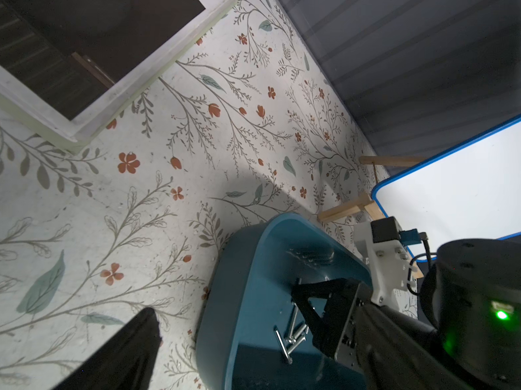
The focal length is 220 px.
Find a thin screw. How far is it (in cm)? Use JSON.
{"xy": [289, 360], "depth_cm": 25.3}
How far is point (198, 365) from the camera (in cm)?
17.7
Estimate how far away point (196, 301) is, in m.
0.198
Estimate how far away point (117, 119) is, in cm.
17.2
